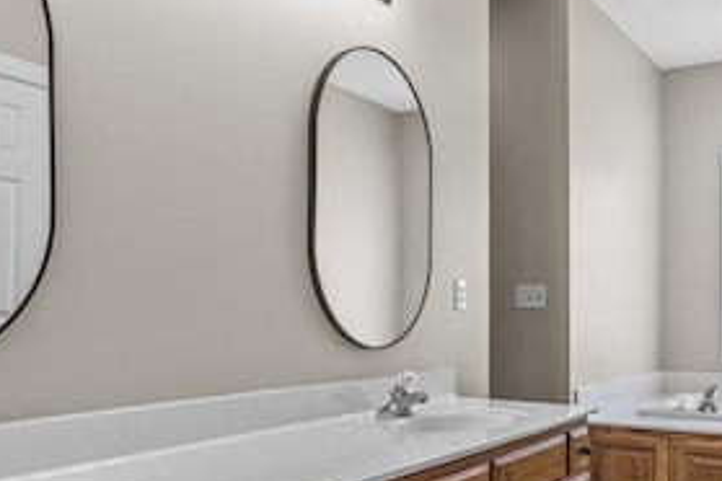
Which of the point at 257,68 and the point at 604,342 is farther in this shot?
the point at 604,342

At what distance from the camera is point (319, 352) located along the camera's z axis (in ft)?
6.96

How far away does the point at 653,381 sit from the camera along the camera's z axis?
4552mm

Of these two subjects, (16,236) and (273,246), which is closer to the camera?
(16,236)

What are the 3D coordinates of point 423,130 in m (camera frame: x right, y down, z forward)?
(0.21, -0.34, 2.59)

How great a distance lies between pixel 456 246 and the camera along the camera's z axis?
2751 mm

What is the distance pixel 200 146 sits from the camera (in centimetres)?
186

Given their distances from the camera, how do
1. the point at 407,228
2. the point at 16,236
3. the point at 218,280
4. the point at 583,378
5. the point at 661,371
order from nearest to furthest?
the point at 16,236 < the point at 218,280 < the point at 407,228 < the point at 583,378 < the point at 661,371

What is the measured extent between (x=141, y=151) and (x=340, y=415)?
0.87 metres

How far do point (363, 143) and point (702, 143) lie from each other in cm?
322

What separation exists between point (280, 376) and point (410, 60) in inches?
45.3

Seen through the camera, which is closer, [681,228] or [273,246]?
[273,246]

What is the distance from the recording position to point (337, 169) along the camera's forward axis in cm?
224

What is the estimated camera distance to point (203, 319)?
1805 millimetres

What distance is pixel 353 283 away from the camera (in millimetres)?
2233

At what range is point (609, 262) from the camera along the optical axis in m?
4.02

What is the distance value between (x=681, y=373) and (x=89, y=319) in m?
4.03

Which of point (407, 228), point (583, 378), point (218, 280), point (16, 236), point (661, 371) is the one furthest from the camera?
point (661, 371)

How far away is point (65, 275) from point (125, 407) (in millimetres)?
287

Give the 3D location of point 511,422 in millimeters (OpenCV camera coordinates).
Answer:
(412, 502, 2071)

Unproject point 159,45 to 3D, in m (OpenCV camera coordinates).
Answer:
(-0.42, -0.40, 1.79)

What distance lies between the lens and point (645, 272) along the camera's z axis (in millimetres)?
4520

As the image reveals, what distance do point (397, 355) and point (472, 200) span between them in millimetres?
738
